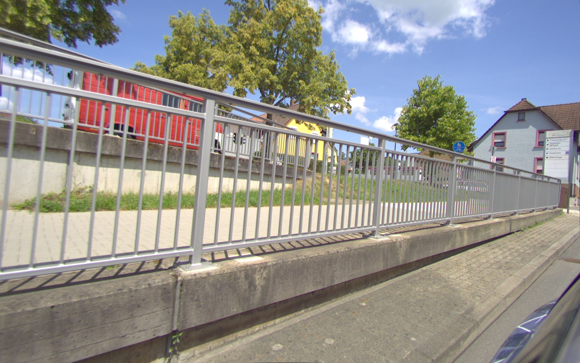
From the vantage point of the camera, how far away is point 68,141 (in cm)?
501

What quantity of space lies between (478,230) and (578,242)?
4.19 m

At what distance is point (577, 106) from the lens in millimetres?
32098

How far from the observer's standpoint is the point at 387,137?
3871 millimetres

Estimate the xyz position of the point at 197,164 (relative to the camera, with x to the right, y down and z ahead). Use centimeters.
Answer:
(-206, -30, 700)

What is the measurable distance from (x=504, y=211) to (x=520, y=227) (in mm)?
1054

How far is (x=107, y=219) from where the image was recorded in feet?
14.0

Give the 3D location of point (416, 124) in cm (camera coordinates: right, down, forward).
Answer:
(965, -383, 2216)

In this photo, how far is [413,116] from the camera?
22696 millimetres

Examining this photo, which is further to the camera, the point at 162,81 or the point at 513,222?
the point at 513,222

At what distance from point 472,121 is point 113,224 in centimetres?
2343

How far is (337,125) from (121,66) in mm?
2110

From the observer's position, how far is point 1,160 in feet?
14.7

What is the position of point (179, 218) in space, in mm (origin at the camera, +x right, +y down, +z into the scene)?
(-1664, 613, 4696)

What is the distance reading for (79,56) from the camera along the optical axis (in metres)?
1.70

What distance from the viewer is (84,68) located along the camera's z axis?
1772 millimetres

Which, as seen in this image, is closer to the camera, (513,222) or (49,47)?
(49,47)

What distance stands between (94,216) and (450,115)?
2280 centimetres

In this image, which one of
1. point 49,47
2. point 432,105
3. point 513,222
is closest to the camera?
point 49,47

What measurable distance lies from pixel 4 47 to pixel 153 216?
11.4 feet

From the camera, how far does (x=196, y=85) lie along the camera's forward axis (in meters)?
2.16

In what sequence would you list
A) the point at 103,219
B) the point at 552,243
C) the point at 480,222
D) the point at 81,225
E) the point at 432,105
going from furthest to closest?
1. the point at 432,105
2. the point at 552,243
3. the point at 480,222
4. the point at 103,219
5. the point at 81,225

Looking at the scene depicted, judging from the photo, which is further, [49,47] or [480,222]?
[480,222]
